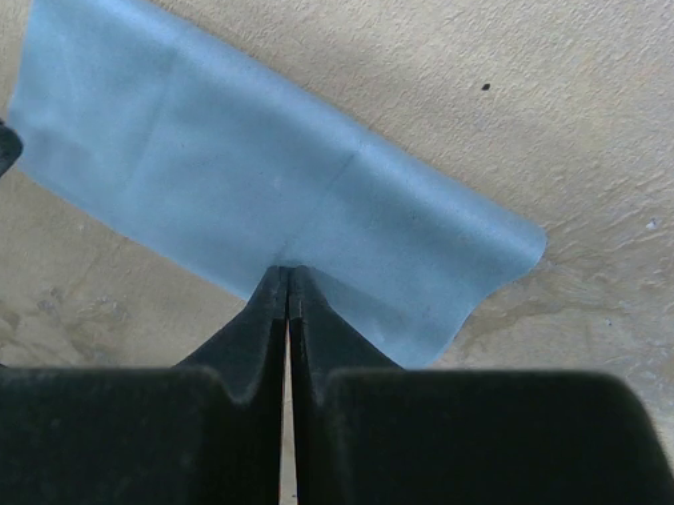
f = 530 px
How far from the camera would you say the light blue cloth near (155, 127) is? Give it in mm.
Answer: 140
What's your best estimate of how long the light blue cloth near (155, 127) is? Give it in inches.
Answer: 5.5
